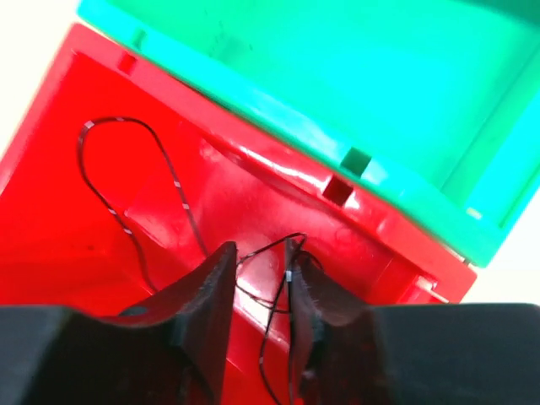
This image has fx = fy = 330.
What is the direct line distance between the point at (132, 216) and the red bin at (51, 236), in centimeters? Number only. 5
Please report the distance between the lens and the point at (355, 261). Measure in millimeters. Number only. 168
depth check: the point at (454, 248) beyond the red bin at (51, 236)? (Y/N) N
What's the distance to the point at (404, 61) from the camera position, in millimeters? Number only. 167
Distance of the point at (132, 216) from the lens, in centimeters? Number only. 20
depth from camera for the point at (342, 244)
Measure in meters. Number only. 0.17
